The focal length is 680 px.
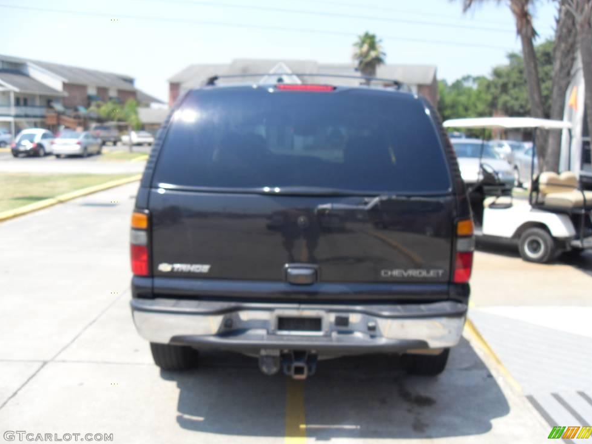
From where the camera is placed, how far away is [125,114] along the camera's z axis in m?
46.3

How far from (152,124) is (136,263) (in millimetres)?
66247

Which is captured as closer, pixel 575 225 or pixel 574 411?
pixel 574 411

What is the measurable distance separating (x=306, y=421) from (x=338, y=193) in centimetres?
150

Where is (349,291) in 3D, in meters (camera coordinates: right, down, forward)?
(0.31, 0.40, 3.93)

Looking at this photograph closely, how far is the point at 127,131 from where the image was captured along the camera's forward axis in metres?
57.5

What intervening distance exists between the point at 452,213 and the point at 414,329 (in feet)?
2.32

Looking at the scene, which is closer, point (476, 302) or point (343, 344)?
point (343, 344)

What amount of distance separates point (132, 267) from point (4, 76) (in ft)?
182

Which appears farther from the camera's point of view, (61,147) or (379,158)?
(61,147)

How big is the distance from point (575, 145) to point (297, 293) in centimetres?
1369

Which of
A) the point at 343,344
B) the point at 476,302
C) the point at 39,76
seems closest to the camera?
the point at 343,344

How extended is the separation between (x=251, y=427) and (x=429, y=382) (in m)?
1.51

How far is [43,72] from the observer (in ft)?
190

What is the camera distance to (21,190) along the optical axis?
15665 millimetres

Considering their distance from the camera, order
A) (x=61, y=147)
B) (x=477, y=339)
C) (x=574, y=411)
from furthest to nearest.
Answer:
1. (x=61, y=147)
2. (x=477, y=339)
3. (x=574, y=411)

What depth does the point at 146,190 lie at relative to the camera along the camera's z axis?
3.97 m

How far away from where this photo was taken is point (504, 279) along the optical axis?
8.37 meters

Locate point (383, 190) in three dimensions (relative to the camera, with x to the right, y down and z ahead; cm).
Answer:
(51, -19, 396)

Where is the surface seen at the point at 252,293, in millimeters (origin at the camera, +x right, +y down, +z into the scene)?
(-250, 411, 3927)

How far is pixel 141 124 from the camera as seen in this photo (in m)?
54.6

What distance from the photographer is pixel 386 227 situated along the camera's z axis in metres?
3.91

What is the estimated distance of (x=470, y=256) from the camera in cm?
407
